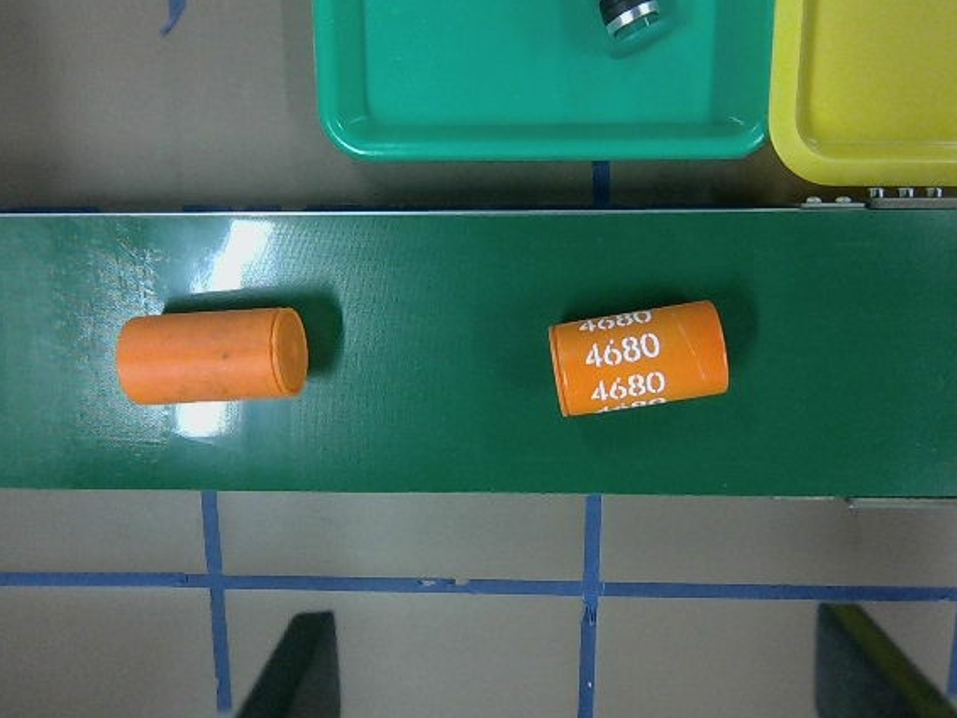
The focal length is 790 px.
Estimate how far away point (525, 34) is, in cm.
44.6
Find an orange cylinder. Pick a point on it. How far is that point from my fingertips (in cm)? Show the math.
Where the fingertips would meet: pixel (571, 625), depth ≈ 16.0 cm
Orange cylinder: pixel (658, 354), depth ≈ 37.7 cm
Forward = object depth - fingertip depth = 37.7 - 16.0 = 21.7 cm
Right of the fingertips ≈ 5.7 cm
Down from the fingertips ≈ -5.2 cm
Distance = √(forward² + right² + down²) = √(21.7² + 5.7² + (-5.2)²) = 23.0 cm
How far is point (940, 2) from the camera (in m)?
0.434
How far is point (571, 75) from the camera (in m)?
0.449
